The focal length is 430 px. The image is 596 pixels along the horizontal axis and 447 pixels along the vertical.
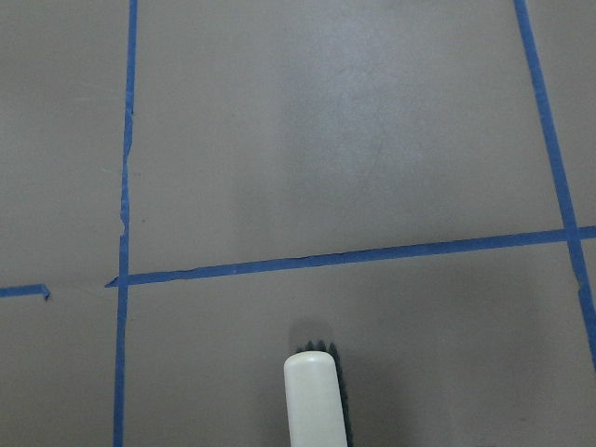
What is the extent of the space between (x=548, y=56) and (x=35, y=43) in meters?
0.551

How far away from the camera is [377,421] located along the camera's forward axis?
1.139ft

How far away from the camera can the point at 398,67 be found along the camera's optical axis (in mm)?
412

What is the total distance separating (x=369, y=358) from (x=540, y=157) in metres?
0.226

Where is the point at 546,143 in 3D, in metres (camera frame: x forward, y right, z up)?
(0.371, 0.213, 0.067)

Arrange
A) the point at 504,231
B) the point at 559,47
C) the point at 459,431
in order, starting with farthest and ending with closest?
the point at 559,47 > the point at 504,231 > the point at 459,431

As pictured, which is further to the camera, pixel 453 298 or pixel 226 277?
pixel 226 277

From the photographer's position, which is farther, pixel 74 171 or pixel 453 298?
pixel 74 171

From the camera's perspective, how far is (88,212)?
0.440 meters

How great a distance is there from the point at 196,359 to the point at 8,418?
19.6cm

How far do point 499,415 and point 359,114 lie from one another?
0.922 ft

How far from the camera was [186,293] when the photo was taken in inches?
15.81

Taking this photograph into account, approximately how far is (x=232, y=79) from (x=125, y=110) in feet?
0.398

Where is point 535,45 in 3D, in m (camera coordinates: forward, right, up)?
(0.391, 0.215, 0.162)

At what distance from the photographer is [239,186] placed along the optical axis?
415 millimetres

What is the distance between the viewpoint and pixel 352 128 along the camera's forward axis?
1.334 feet

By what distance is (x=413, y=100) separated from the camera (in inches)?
15.81

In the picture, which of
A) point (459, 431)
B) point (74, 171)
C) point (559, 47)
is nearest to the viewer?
point (459, 431)

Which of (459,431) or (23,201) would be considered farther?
(23,201)

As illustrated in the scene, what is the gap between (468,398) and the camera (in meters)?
0.339

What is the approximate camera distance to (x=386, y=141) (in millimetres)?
398

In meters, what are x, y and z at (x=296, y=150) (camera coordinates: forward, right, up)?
(0.413, -0.002, 0.069)

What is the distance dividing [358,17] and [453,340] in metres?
0.320
